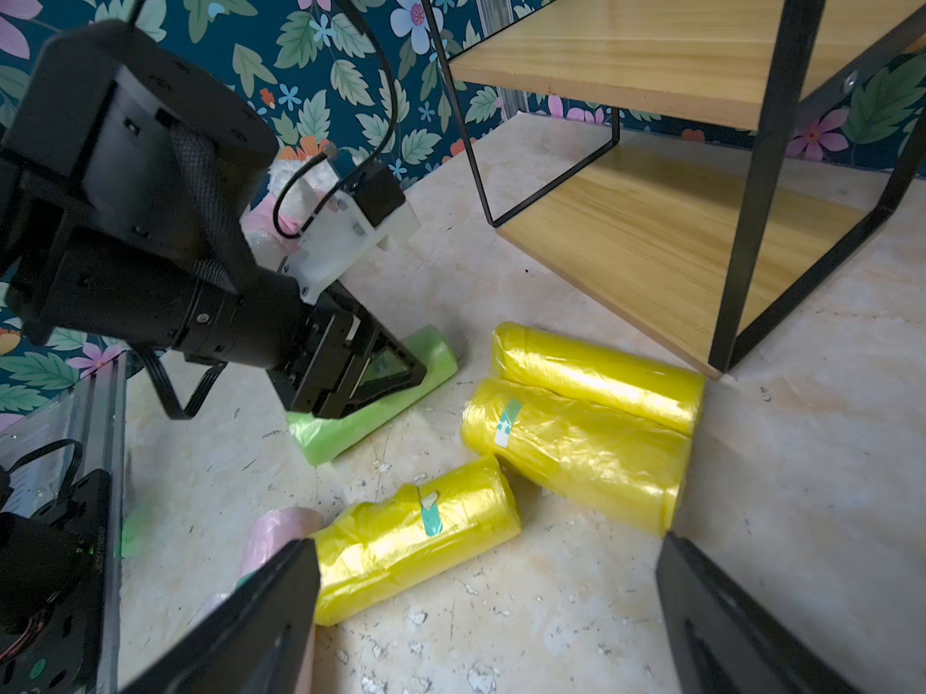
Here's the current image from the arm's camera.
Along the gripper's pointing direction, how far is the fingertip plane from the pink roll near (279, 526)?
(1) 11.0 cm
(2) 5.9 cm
(1) 11.0 cm
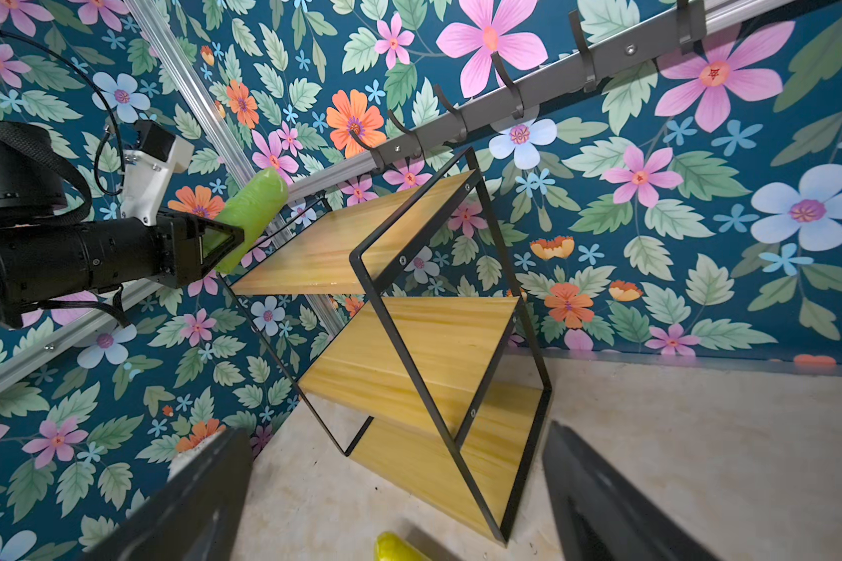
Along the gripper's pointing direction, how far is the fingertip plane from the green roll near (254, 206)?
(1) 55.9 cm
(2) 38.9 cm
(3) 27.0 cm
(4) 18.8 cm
(3) 27.0 cm
